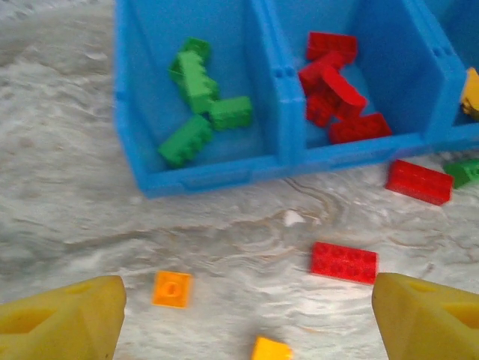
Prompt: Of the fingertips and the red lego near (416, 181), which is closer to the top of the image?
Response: The red lego near (416, 181) is nearer the top of the image than the fingertips.

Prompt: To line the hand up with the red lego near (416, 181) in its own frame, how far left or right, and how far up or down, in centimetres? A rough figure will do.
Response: To line the gripper up with the red lego near (416, 181) in its own frame, it should move 19 centimetres to the right and 7 centimetres down.

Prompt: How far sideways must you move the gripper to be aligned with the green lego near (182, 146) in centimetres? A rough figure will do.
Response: It comes to 7 centimetres to the left.

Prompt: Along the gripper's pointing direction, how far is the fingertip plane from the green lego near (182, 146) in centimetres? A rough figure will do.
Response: 24 centimetres or so.

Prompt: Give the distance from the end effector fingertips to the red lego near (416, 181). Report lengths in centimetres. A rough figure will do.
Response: Distance is 30 centimetres.

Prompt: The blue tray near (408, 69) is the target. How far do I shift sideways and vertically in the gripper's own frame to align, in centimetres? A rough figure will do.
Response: Shift 17 centimetres to the right and 4 centimetres up.

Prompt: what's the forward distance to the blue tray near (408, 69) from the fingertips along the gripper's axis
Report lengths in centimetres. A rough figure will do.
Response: Around 26 centimetres forward.

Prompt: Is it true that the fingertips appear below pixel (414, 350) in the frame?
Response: No.

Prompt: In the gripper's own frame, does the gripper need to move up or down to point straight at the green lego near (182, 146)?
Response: Move the gripper down.

